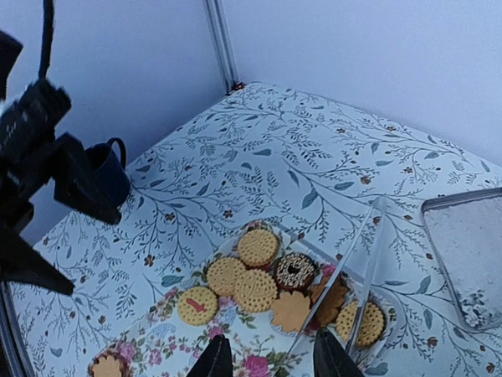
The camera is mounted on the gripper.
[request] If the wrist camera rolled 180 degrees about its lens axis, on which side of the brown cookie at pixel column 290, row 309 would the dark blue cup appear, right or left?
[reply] right
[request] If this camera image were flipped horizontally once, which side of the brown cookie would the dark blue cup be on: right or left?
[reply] right
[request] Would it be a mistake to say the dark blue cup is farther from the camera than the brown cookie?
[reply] no
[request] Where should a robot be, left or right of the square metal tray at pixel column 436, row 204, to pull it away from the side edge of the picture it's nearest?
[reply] left
